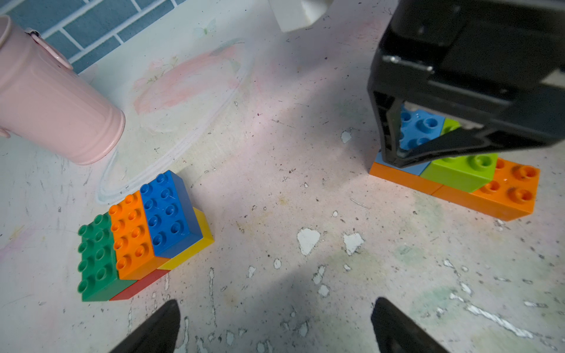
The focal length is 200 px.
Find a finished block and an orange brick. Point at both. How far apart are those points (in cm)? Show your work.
Finished block: at (175, 232), depth ≈ 15.3 cm
Orange brick: at (138, 262), depth ≈ 15.2 cm
Gap in the image plane ≈ 3.6 cm
Depth gap = 15.3 − 15.2 = 0.1 cm
Distance = √(gap in the image plane² + depth gap²) = √(3.6² + 0.1²) = 3.6 cm
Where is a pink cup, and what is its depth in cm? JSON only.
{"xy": [53, 111], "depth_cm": 21.0}
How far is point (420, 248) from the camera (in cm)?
14.5
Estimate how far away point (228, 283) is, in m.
0.168
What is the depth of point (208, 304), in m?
0.166
